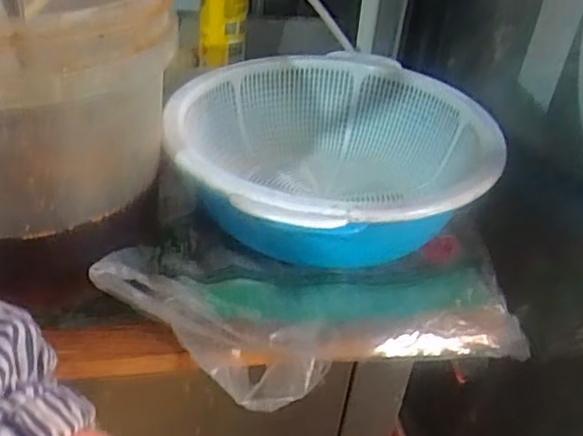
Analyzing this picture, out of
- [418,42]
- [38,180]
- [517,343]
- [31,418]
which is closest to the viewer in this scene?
[31,418]

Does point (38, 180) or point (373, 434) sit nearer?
point (38, 180)

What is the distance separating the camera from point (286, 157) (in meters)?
0.563

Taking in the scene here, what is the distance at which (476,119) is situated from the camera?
48.3cm

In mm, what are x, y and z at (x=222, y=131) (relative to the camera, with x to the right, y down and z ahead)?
(-56, -70, 517)

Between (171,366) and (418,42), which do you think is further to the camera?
(418,42)

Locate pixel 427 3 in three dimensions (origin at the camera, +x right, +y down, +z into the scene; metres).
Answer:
(0.119, -0.188, 0.559)

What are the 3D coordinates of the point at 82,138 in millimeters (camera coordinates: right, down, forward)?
(-111, -42, 340)

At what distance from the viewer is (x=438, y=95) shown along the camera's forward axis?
516 millimetres

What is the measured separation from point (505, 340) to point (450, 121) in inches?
7.03

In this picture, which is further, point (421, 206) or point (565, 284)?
point (565, 284)

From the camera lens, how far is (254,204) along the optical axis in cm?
36.8

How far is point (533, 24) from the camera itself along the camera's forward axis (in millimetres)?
473

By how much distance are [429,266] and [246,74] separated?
21.2 centimetres

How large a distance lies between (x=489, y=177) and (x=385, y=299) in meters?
0.104

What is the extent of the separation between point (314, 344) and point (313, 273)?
0.210 ft

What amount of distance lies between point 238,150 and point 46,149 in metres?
0.214

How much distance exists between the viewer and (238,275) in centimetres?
42.0

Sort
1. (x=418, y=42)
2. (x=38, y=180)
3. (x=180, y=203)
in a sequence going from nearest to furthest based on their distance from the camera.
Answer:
(x=38, y=180)
(x=180, y=203)
(x=418, y=42)

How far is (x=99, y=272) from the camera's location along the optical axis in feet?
1.155

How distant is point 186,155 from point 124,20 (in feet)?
0.386

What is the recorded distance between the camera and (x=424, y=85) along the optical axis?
525 millimetres

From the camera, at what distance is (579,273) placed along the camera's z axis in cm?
44.4
